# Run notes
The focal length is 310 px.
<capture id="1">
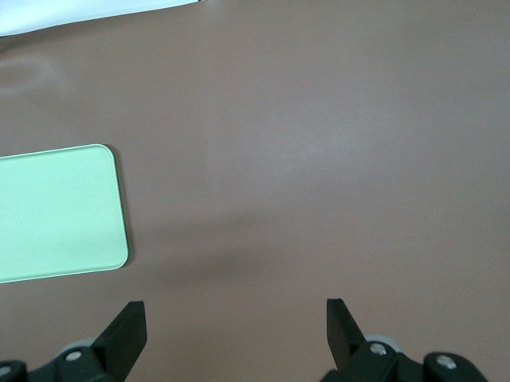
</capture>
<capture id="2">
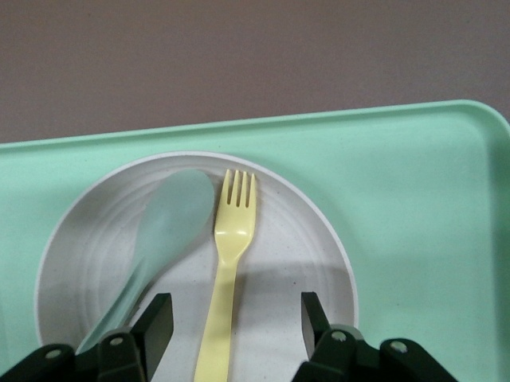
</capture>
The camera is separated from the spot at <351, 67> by 7.9 in.
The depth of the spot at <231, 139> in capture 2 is 8.0 in.
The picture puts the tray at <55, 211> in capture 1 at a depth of 25.5 in.
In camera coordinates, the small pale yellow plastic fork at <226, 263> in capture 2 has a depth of 7.8 in.
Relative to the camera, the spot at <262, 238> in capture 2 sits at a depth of 8.0 in.
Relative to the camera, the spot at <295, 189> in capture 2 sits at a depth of 7.0 in.
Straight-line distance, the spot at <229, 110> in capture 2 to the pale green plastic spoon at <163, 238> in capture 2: 3.7 in.
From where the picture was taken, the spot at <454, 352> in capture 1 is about 25.1 in away.
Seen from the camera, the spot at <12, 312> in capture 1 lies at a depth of 26.4 in.
